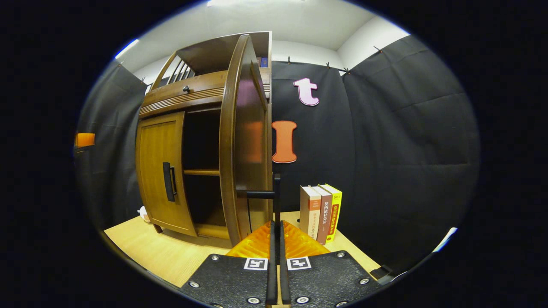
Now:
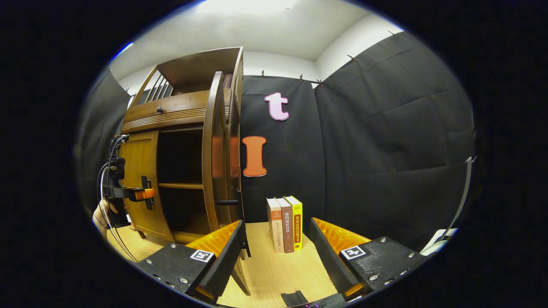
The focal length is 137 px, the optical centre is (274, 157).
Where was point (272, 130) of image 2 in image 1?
[302, 115]
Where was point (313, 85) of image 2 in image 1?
[341, 73]
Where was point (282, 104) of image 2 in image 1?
[312, 90]
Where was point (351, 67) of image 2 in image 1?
[379, 58]
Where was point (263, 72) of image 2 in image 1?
[288, 58]
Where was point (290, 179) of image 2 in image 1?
[320, 166]
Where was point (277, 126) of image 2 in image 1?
[307, 111]
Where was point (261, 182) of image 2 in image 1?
[290, 169]
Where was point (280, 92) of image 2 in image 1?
[308, 77]
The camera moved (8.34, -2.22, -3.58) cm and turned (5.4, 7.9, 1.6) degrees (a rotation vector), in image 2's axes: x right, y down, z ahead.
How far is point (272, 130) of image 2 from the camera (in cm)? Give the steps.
Match in image 1: (302, 115)
Lens distortion: too large to triangulate
Depth ≈ 105.0 cm
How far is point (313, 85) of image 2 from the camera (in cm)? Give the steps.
Match in image 1: (341, 73)
Lens distortion: too large to triangulate
Depth ≈ 126.2 cm
